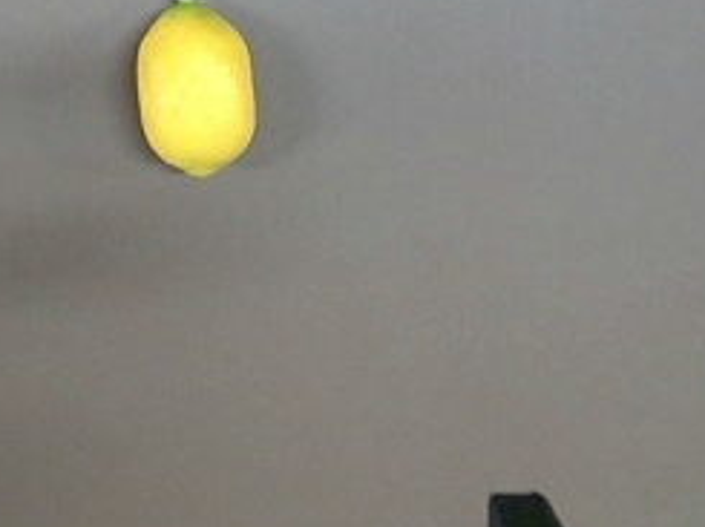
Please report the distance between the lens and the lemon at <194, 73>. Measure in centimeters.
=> 54.5 cm
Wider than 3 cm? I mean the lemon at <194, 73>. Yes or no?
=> yes
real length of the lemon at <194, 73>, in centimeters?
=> 8.9 cm
